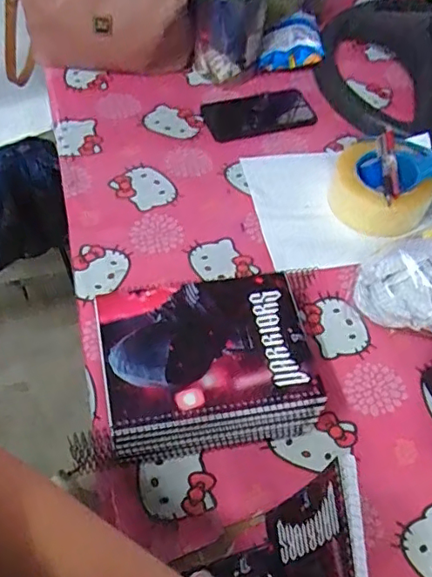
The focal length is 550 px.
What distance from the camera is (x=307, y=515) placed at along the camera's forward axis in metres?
0.395

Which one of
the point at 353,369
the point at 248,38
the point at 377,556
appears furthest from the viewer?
the point at 248,38

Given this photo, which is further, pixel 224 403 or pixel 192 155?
pixel 192 155

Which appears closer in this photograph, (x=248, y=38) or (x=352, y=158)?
(x=352, y=158)

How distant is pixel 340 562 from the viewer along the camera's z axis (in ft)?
1.122

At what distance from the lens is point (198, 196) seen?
0.750 meters

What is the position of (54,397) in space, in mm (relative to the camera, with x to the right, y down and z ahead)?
(-389, 263, 1281)

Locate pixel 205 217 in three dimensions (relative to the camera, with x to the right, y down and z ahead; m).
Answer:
(-0.014, -0.091, 0.722)

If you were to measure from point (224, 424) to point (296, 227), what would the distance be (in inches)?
12.59

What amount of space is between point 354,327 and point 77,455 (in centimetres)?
34.5

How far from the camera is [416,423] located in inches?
22.52

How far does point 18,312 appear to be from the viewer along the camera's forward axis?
57.23 inches

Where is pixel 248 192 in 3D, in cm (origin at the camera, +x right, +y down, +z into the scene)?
(4.4, -12.9, 76.2)

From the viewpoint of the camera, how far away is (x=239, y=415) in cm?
49.3

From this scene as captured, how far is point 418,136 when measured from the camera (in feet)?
2.656

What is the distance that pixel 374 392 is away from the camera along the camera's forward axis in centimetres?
59.1

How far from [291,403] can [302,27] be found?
2.213 feet

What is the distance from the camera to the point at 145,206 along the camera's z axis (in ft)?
2.375

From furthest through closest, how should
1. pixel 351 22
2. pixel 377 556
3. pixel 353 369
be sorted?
pixel 351 22, pixel 353 369, pixel 377 556

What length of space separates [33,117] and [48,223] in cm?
19.8

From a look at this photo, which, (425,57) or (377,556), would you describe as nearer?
(377,556)

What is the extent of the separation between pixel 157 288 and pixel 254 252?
184 millimetres

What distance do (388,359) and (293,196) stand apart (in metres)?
0.263
